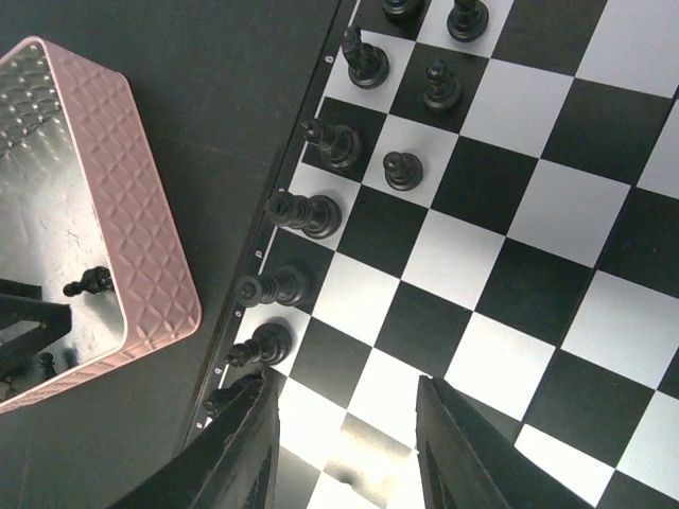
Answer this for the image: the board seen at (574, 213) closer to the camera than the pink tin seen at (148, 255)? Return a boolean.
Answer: True
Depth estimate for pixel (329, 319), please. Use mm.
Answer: Pixel (329, 319) sits about 185 mm away.
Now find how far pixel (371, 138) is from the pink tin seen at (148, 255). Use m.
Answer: roughly 0.126 m
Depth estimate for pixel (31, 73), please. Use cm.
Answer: Looks like 23.3 cm.
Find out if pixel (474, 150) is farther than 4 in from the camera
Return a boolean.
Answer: True
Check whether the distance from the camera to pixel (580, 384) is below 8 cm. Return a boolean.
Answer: False
